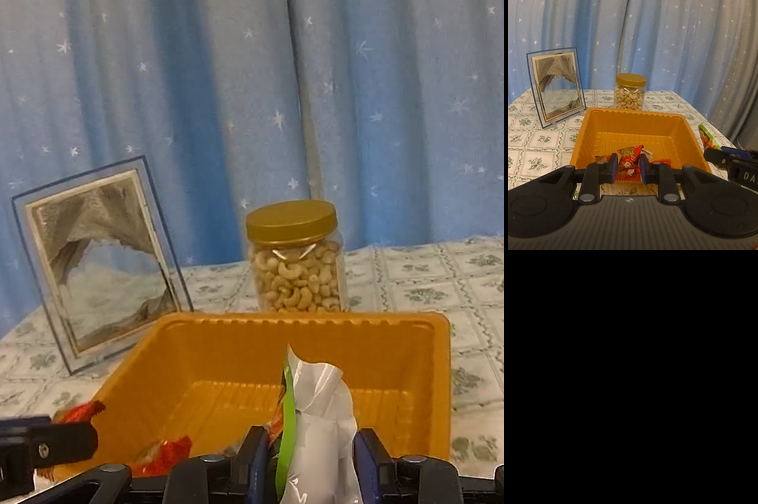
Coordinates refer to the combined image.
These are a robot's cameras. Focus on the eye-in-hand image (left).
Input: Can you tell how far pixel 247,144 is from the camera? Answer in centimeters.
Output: ~70.0 cm
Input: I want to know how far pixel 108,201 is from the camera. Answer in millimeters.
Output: ~533 mm
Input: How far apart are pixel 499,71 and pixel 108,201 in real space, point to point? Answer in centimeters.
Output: ~58.4 cm
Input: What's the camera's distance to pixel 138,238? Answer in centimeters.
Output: ~54.6 cm
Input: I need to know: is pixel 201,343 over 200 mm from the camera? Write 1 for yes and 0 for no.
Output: 1
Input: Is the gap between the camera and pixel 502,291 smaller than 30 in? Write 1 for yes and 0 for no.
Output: 1
